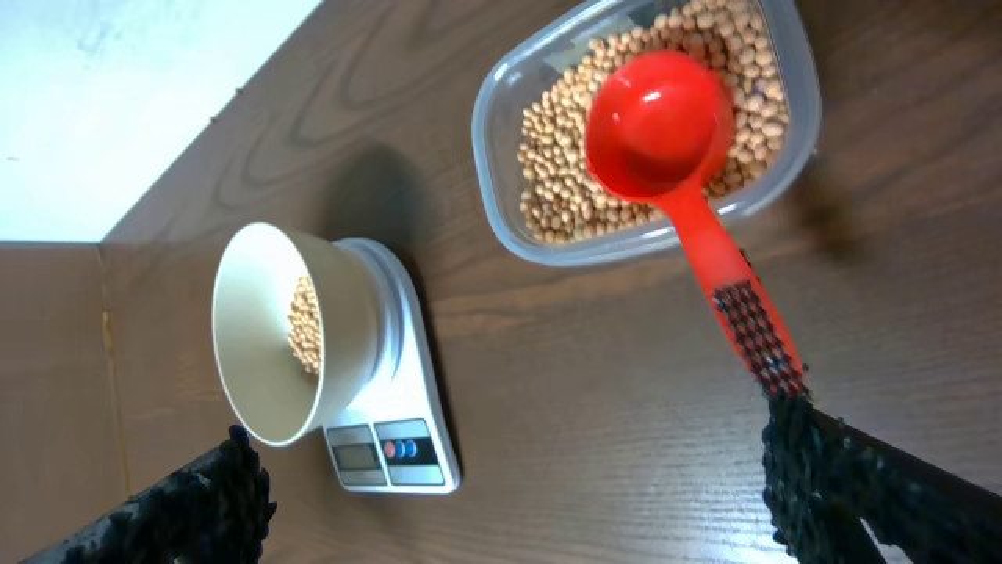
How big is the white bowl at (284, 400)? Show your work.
Actual size ≈ 15.4 cm
Edges: (296, 232), (296, 439)
Size in the image = 439 − 232 = 207 px
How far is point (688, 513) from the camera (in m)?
0.291
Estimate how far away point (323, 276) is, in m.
0.345
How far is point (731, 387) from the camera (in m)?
0.273
